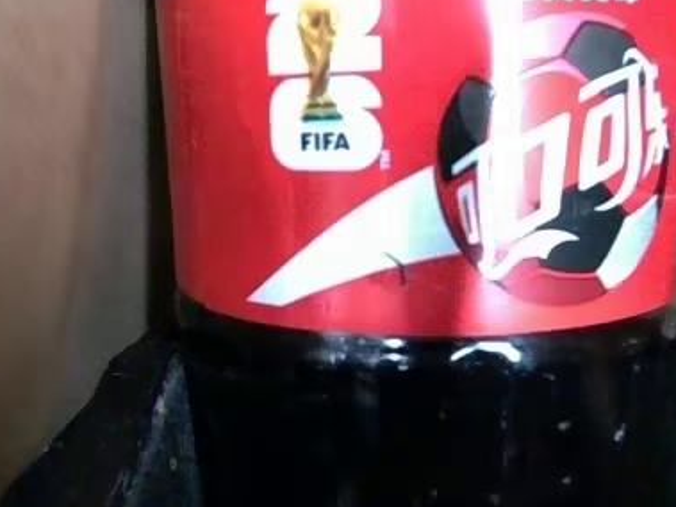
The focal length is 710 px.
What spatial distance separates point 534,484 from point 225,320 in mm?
35

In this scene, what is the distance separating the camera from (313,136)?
0.207ft

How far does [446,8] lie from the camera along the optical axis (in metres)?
0.061

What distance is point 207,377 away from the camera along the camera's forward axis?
7.5cm

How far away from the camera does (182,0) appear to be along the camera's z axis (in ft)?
0.233

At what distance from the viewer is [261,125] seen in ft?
0.216

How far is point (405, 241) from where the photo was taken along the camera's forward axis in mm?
64

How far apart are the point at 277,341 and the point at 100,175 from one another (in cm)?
3.1

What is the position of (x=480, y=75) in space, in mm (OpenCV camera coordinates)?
(13, -16, 63)

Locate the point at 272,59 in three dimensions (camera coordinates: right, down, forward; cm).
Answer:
(-0.6, -1.8, 6.4)

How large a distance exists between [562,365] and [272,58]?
40mm

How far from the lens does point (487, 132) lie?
6.4cm

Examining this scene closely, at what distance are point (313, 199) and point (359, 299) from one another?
0.40 inches

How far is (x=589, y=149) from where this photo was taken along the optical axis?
0.220 ft

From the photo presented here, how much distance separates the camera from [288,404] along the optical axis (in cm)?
6.9

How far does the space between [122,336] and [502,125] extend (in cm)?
5.3

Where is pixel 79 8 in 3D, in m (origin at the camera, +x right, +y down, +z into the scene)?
(-0.027, -0.026, 0.075)

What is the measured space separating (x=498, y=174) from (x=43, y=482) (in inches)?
1.95
